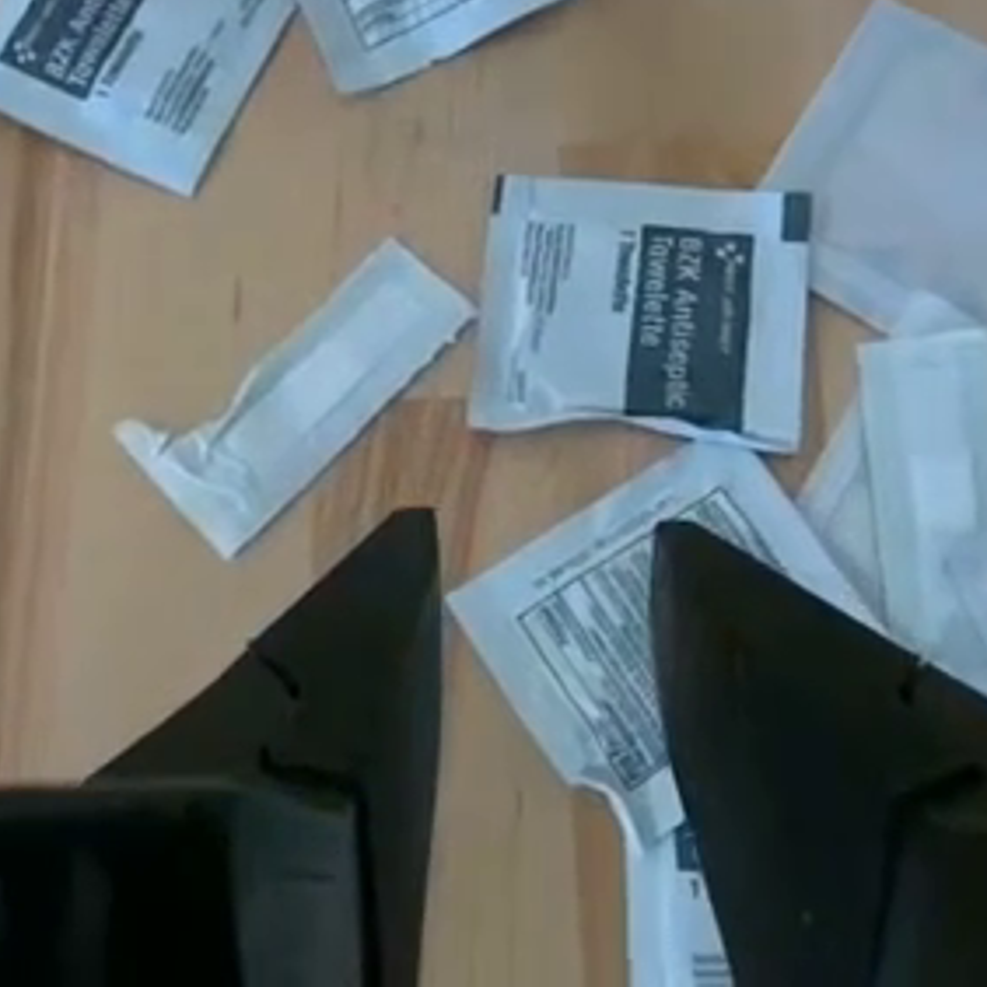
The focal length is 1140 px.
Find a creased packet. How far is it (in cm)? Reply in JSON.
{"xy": [642, 334], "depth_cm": 19.5}
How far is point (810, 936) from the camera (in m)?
0.070
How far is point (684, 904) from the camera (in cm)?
17.3
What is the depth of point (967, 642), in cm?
17.9
